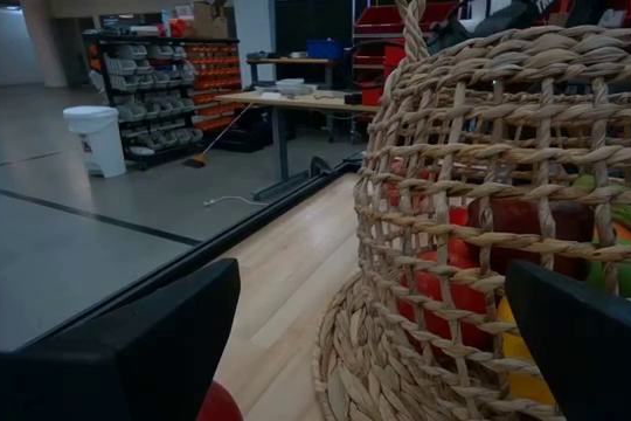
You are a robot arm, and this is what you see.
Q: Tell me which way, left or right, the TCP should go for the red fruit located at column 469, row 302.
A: right
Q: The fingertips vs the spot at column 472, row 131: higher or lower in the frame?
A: lower
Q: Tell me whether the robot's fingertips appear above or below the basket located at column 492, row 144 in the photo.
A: below
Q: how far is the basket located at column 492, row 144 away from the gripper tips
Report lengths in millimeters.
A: 113 mm
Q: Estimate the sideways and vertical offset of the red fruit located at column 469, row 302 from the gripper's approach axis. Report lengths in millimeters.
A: right by 56 mm, then down by 61 mm
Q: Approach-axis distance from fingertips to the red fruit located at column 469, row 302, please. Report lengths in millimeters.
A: 80 mm
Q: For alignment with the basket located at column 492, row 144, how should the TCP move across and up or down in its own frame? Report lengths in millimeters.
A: right by 62 mm, then up by 23 mm
